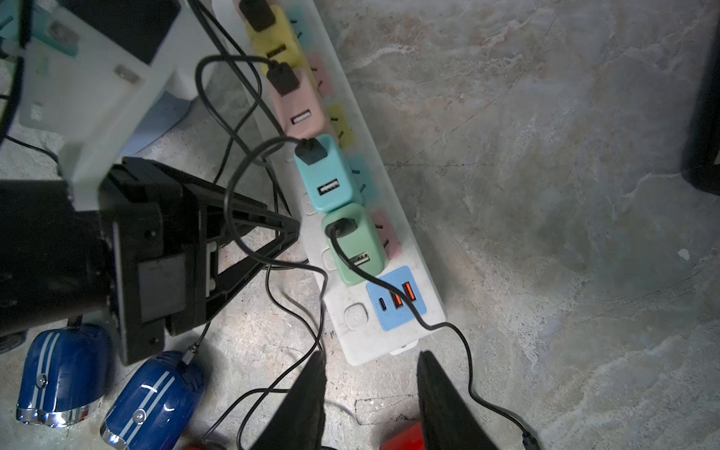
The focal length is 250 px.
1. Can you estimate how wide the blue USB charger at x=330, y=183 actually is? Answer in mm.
27 millimetres
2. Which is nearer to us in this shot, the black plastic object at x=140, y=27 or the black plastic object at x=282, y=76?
the black plastic object at x=140, y=27
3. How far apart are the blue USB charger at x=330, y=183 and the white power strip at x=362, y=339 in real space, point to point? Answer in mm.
105 millimetres
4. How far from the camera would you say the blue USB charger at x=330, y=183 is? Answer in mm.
145 millimetres
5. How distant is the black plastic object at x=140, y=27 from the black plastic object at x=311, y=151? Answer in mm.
78 millimetres
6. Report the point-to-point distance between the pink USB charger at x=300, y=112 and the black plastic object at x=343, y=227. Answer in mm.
69 millimetres
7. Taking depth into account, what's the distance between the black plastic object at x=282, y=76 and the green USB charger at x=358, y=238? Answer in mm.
93 millimetres
